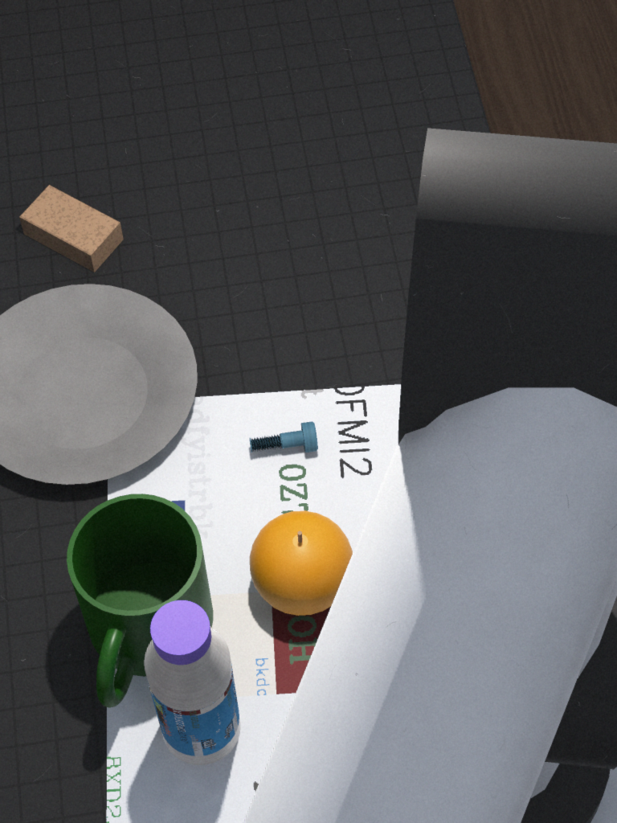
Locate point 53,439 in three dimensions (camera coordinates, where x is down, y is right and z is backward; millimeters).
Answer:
(18, -162, -1058)

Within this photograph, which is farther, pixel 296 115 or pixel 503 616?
pixel 296 115

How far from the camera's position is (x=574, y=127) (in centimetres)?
217.3

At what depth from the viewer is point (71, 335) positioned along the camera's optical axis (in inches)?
43.21

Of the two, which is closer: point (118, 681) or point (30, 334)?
point (118, 681)

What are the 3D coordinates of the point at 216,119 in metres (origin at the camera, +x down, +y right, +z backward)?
(-0.210, -0.066, -1.200)

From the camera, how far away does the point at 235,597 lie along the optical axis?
100.2cm

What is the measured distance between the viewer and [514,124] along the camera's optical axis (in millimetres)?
2178

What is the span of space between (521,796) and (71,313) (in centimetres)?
66.8

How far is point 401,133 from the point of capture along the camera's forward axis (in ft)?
3.901

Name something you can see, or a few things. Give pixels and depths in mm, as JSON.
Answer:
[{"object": "bottle", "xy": [192, 684], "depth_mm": 857}, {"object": "box", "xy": [71, 228], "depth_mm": 1125}]

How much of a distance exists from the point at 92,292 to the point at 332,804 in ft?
2.199

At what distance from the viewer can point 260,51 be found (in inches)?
48.55

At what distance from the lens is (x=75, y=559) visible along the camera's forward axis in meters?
0.935

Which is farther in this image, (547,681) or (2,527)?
(2,527)

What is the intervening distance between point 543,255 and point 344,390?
60.2 cm

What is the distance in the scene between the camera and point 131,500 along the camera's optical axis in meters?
0.943

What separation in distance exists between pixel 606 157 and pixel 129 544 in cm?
54.8
